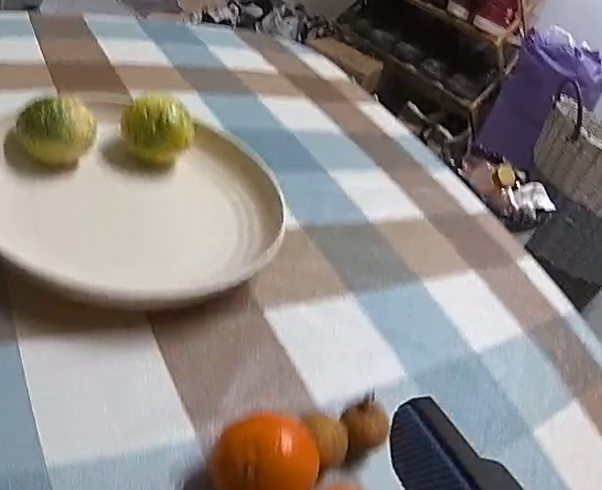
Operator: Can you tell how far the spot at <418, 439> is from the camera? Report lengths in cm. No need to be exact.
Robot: 11
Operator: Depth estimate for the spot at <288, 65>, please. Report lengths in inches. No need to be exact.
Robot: 27
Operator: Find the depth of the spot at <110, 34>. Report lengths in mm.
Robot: 592
